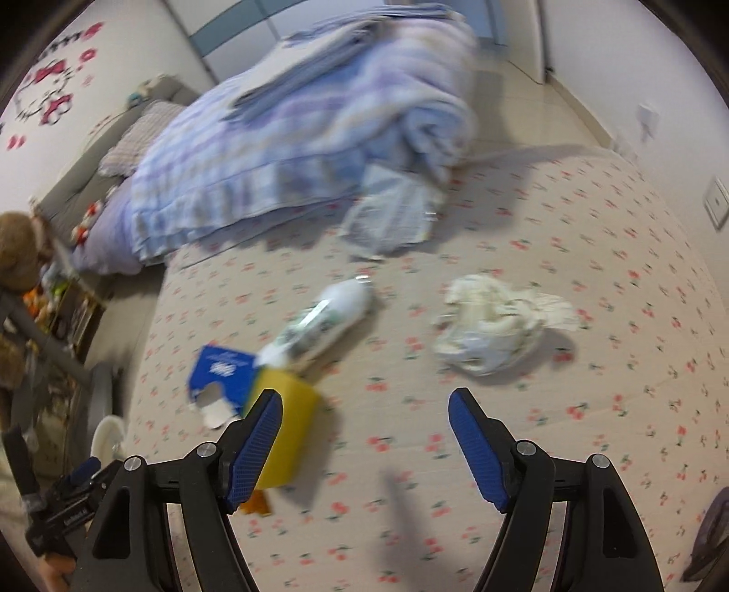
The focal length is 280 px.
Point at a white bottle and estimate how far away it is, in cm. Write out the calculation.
Location: (326, 321)
Endpoints: (302, 311), (332, 344)
Apparent span = sqrt((332 - 302)**2 + (344 - 311)**2) = 45 px
Actual span ~ 3.5 cm
Distance = focal length * actual span / apparent span = 280 * 3.5 / 45 = 21.8 cm
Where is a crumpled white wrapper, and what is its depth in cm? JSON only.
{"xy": [495, 326], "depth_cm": 16.1}
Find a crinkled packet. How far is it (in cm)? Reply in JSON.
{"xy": [392, 219], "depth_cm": 24.6}
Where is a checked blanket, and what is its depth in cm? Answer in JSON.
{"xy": [301, 137], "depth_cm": 23.5}
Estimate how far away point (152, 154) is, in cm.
34.7
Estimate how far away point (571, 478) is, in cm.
5.8
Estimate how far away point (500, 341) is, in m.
0.162
